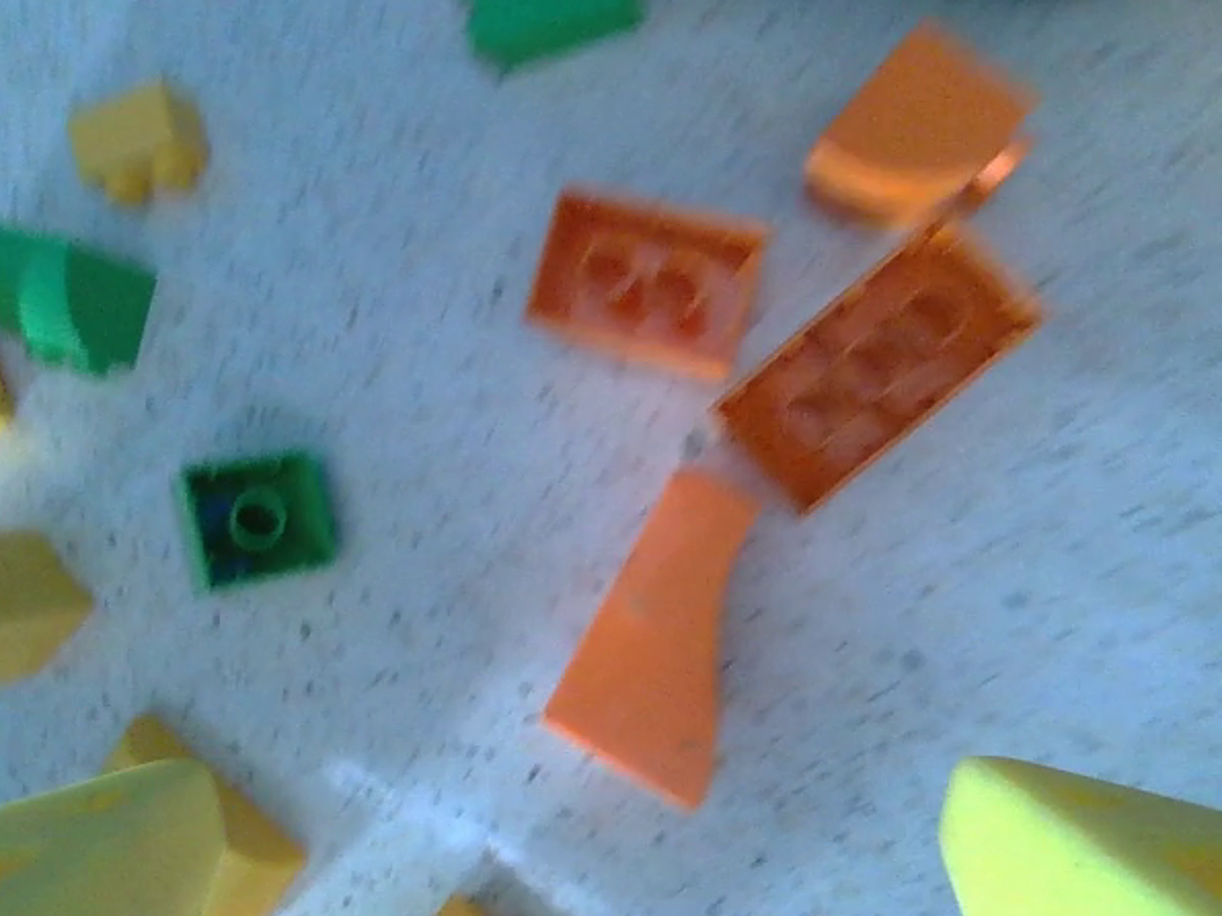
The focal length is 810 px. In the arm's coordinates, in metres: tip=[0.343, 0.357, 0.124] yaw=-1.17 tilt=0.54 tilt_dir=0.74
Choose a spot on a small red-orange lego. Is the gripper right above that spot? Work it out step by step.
Small red-orange lego: at (643, 282)
Where the gripper would land: (650, 684)
Error right in the image ~ -0.001 m
Error up in the image ~ 0.087 m
Image right, in the arm's axes = (cos(yaw), sin(yaw)) = (cos(-1.17), sin(-1.17)) = (0.390, -0.921)
Image up, in the arm's axes = (-sin(yaw), cos(yaw)) = (0.921, 0.390)
Move = error right * image right + error up * image up = -0.001 * (0.390, -0.921) + 0.087 * (0.921, 0.390) = (0.080, 0.035) m
Target = tip + move = (0.343, 0.357) + (0.080, 0.035) = (0.423, 0.392) m
Distance to move = sqrt(0.080**2 + 0.035**2) = 0.087 m
Lined up (within 0.02 m)? 0.087 >= 0.02, so no
